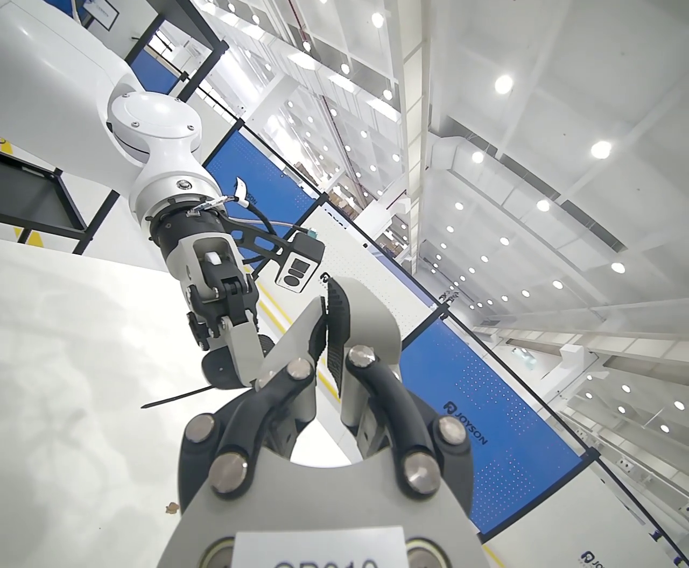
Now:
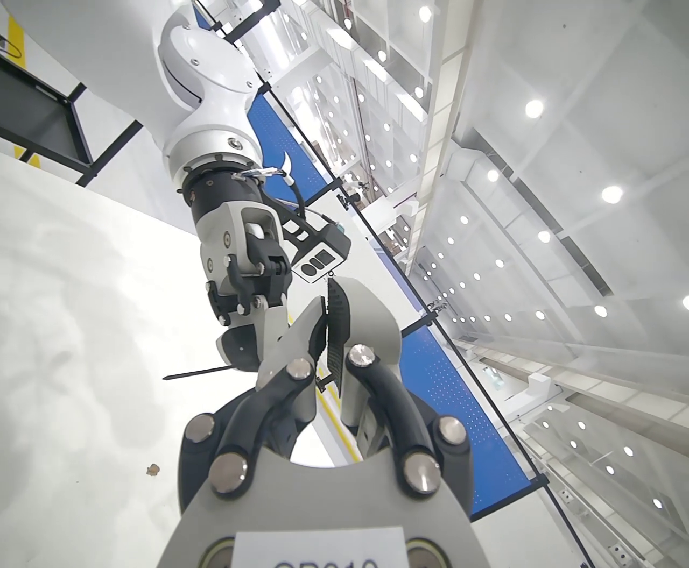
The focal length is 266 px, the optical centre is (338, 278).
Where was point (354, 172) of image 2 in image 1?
[342, 184]
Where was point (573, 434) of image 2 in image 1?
[619, 400]
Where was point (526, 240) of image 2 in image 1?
[526, 213]
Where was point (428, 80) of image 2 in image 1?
[394, 81]
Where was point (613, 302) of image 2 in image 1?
[629, 256]
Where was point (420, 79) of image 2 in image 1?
[386, 82]
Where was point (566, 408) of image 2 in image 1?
[605, 374]
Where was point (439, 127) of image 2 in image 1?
[414, 123]
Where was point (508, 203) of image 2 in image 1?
[499, 181]
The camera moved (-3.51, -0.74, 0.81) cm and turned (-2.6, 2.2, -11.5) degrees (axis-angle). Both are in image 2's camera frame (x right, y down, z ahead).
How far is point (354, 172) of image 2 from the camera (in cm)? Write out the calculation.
In image 1: (342, 184)
Lens distortion: small
Corrected for the turn = (342, 184) rotated by (2.6, -2.2, 11.5) degrees = (352, 172)
Parallax in x = 352 - 354 = -2 px, too small to triangulate
Depth by eye ≈ 643.2 cm
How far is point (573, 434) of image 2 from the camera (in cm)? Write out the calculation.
In image 1: (619, 400)
Lens distortion: too large to triangulate
Depth by eye ≈ 482.7 cm
